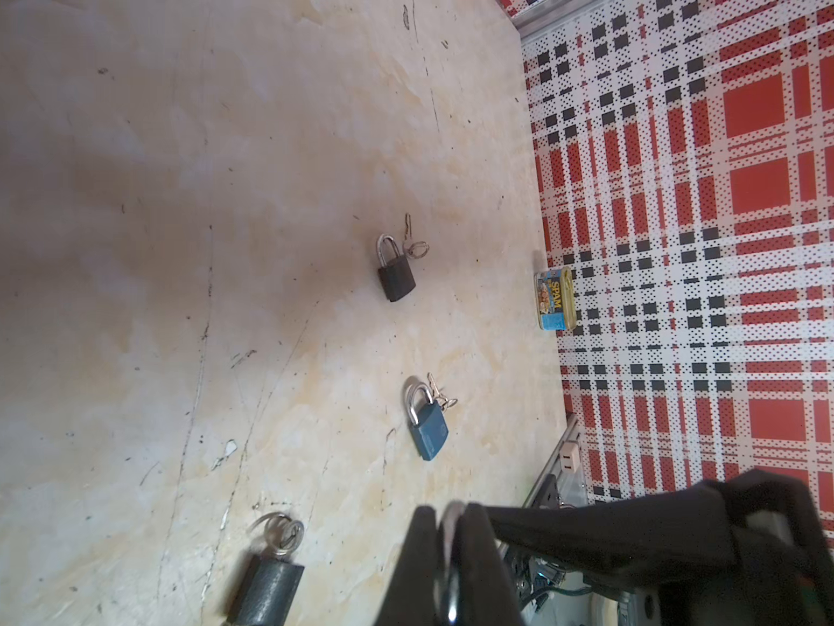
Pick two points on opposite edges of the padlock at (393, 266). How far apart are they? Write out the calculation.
Real span ≈ 5.4 cm
Edges: (384, 234), (402, 297)
Span in the image = sqrt((402 - 384)^2 + (297 - 234)^2) = 66 px
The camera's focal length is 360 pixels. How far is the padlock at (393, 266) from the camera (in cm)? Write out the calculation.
Distance from the camera = focal length * real span / span in the image = 360 * 5.4 / 66 = 29.5 cm
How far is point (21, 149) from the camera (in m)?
0.138
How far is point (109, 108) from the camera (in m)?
0.161
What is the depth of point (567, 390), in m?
0.791
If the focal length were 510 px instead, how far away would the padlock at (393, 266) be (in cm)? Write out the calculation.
Distance from the camera = focal length * real span / span in the image = 510 * 5.4 / 66 = 41.7 cm
